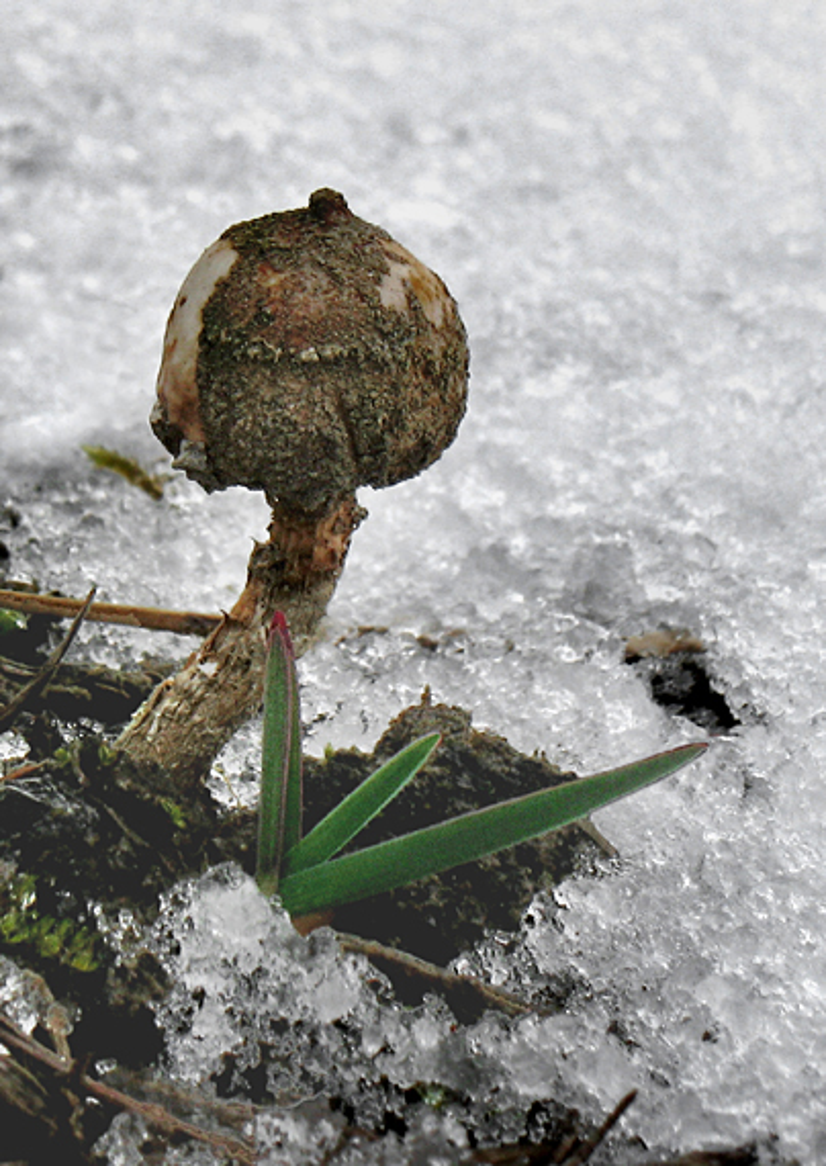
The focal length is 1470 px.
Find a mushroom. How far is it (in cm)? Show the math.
Position in the image: (295, 428)
Opposite edges: (189, 784), (352, 215)
Span in the image = sqrt((352 - 189)^2 + (784 - 215)^2) = 592 px
True span: about 2.1 cm
Distance = focal length * true span / span in the image = 1470 * 2.1 / 592 = 5.2 cm
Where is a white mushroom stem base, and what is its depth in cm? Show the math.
Position in the image: (242, 647)
Opposite edges: (148, 778), (350, 498)
Span in the image = sqrt((350 - 148)^2 + (778 - 498)^2) = 345 px
True span: about 1.4 cm
Distance = focal length * true span / span in the image = 1470 * 1.4 / 345 = 6.0 cm
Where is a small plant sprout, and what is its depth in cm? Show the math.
Position in the image: (409, 851)
Opposite edges: (262, 815), (704, 749)
Span in the image = sqrt((704 - 262)^2 + (815 - 749)^2) = 447 px
True span: about 1.7 cm
Distance = focal length * true span / span in the image = 1470 * 1.7 / 447 = 5.6 cm
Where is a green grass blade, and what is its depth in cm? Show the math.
Position in the image: (469, 835)
Opposite edges: (285, 901), (702, 749)
Span in the image = sqrt((702 - 285)^2 + (901 - 749)^2) = 444 px
True span: about 1.6 cm
Distance = focal length * true span / span in the image = 1470 * 1.6 / 444 = 5.3 cm
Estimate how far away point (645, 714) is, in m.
0.070
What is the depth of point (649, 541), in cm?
8.0
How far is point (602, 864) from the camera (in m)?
0.061
